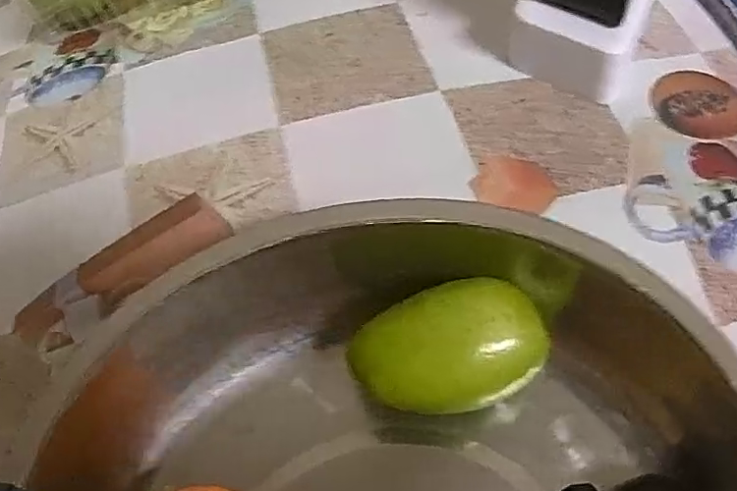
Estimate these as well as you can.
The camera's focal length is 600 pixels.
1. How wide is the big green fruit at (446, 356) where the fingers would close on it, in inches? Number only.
1.4
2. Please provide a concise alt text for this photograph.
A smooth green fruit or vegetable rests in a shiny metal pan on a patterned tablecloth.
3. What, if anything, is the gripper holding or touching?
The gripper does not appear to be holding or touching anything.
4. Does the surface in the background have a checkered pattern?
Yes, it does.
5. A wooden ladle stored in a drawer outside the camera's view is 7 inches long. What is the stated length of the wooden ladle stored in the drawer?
7 inches.
